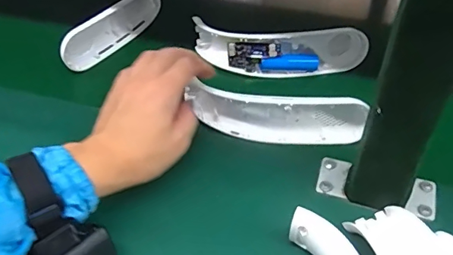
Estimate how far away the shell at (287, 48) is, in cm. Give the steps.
Opposite edges: (195, 45), (366, 57)
Real size ≈ 19.4 cm
Apparent size = √((366 - 195)² + (57 - 45)²) = 171 px
Focal length ≈ 450 px
Depth = focal length × real size / apparent size = 450 × 19.4 / 171 = 51.1 cm
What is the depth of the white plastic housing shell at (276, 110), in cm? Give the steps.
Opposite edges: (184, 97), (366, 119)
Real size ≈ 18.3 cm
Apparent size = √((366 - 184)² + (119 - 97)²) = 183 px
Depth = focal length × real size / apparent size = 450 × 18.3 / 183 = 45.0 cm
